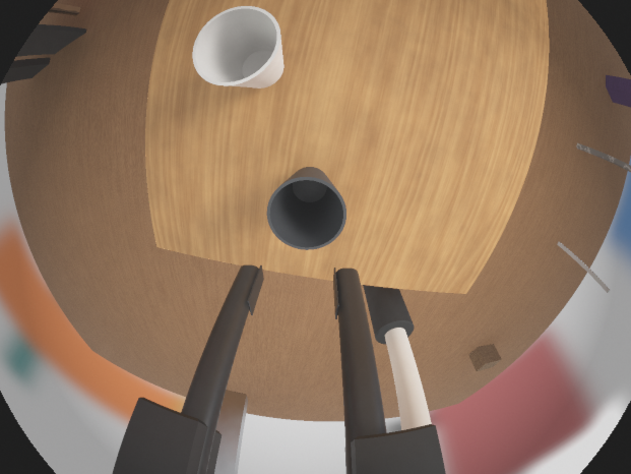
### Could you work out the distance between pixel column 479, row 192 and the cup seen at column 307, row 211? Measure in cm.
28.2

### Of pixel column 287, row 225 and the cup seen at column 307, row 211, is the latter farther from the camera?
Yes

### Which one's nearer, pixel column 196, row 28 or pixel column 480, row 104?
pixel column 196, row 28

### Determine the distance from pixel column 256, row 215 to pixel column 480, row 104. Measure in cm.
37.8

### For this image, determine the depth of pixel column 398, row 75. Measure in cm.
21.1

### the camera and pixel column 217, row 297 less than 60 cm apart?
No

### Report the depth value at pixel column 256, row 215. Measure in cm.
31.1

